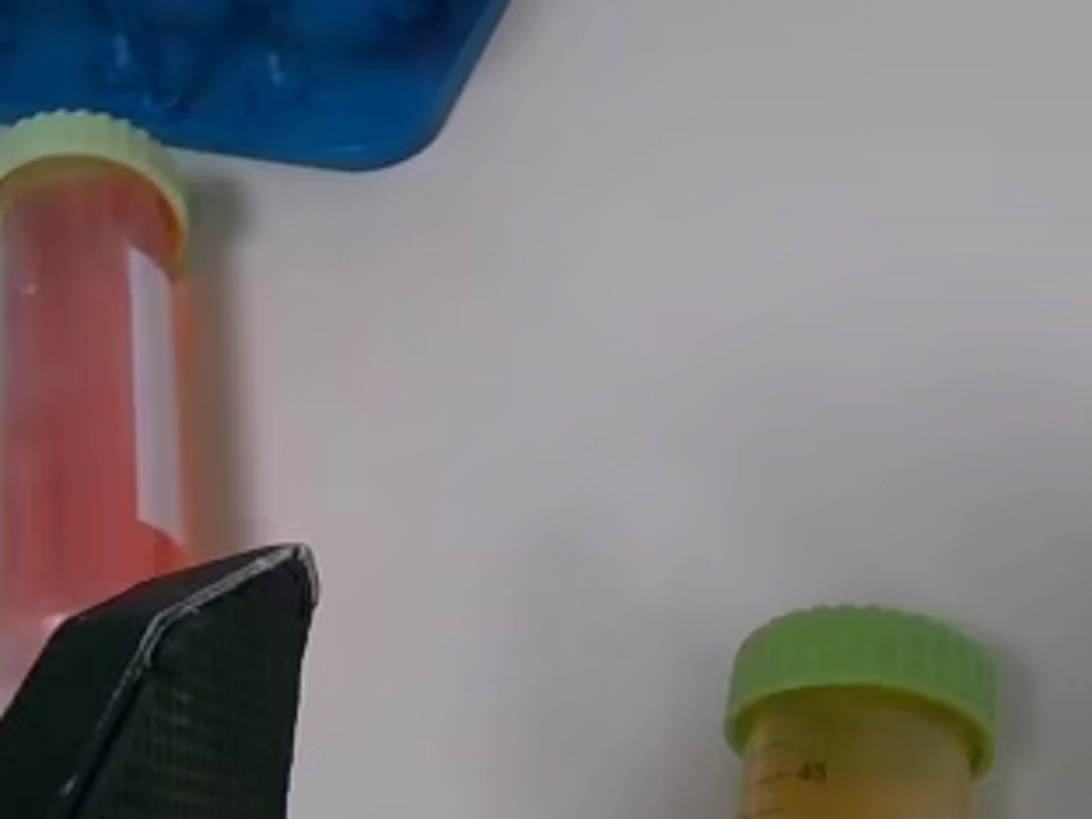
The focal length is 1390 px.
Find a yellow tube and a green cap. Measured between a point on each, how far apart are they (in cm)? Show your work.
Yellow tube: at (862, 705), depth ≈ 17.3 cm
Green cap: at (904, 652), depth ≈ 17.6 cm
Gap across the image ≈ 0.9 cm
Depth gap = 17.6 - 17.3 = 0.3 cm
Distance = sqrt(gap across the image^2 + depth gap^2) = sqrt(0.9^2 + 0.3^2) = 0.9 cm
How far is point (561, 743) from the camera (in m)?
0.192
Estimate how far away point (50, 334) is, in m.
0.215
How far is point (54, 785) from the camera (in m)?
0.065
